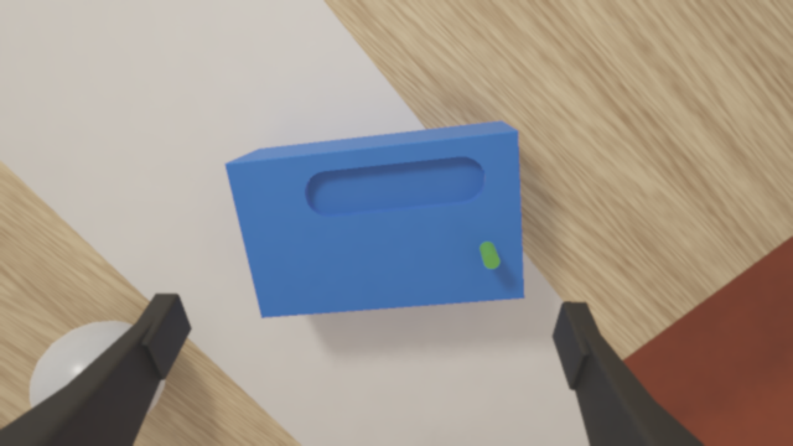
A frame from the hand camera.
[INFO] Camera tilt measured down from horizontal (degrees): 71
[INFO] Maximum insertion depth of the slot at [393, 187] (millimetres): 5
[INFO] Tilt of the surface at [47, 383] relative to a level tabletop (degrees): 36
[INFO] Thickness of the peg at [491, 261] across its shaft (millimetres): 7
